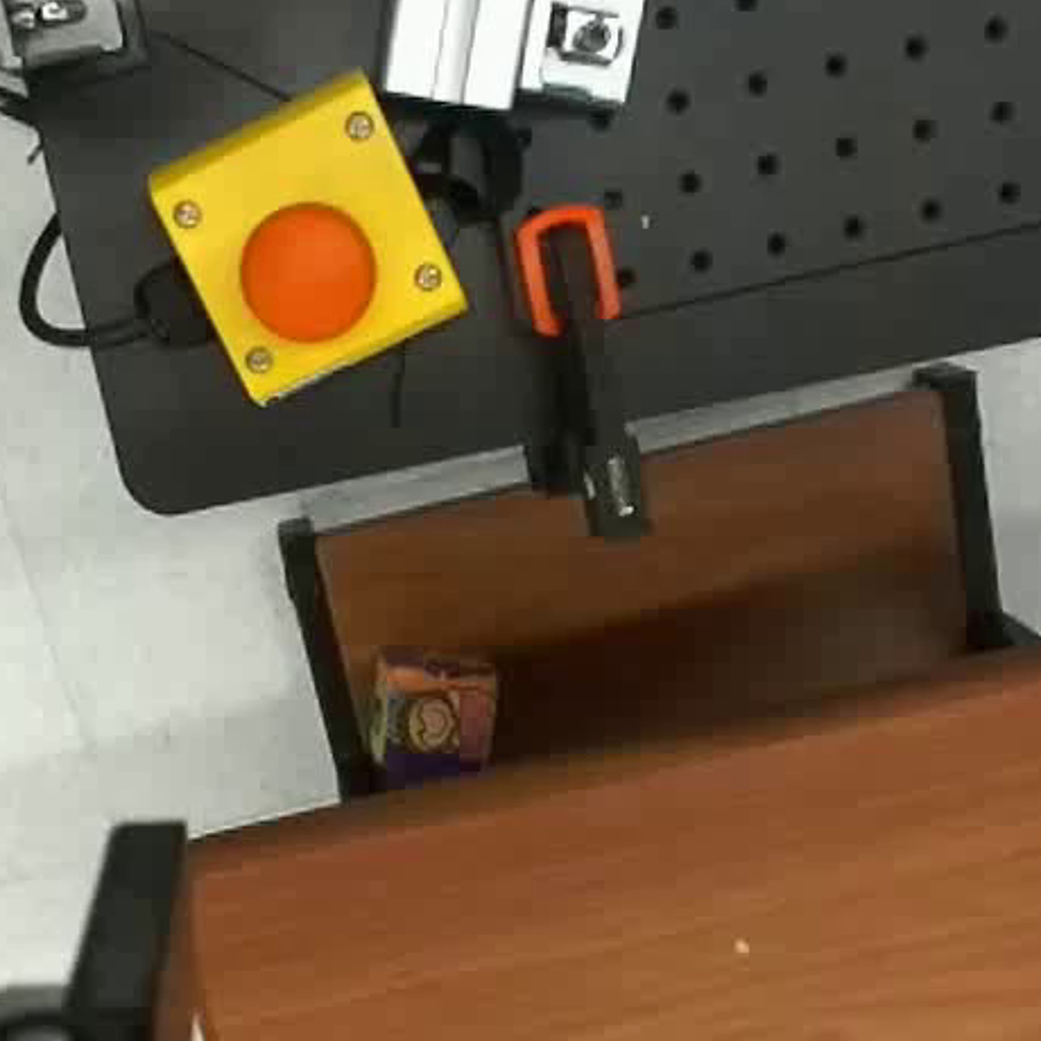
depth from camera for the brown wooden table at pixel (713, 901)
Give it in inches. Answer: 22.5in or so.
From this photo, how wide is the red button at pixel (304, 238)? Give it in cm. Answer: It's about 4.3cm across.
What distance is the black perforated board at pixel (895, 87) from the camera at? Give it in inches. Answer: The black perforated board at pixel (895, 87) sits about 20.6in away.
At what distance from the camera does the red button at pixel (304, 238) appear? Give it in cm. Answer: 51.1cm.
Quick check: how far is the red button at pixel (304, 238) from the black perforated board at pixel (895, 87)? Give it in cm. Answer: I'd say 19.3cm.
